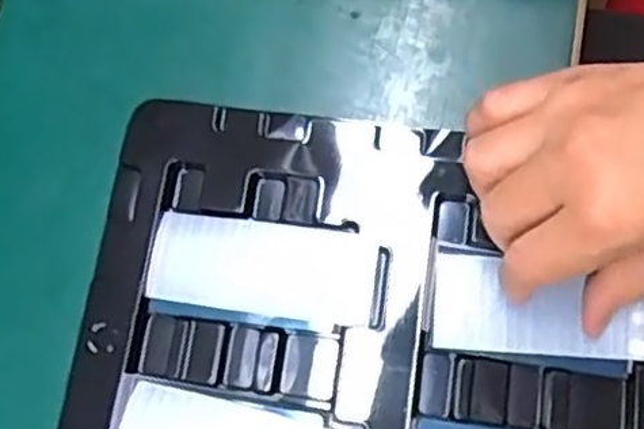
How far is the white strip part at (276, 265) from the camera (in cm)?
34.8
